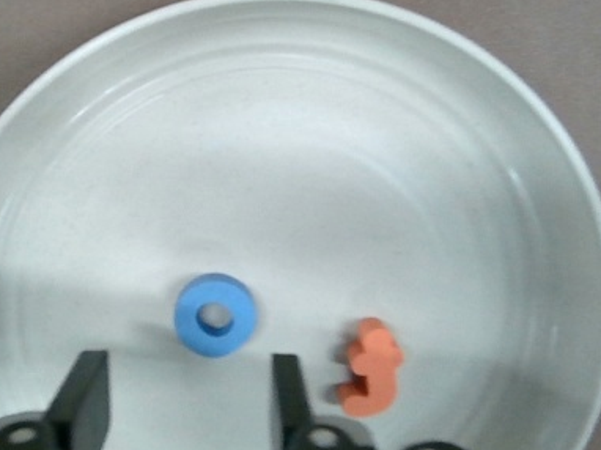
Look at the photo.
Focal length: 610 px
* **the beige plate near x=480, y=151 separation from fingertips:** 107 mm
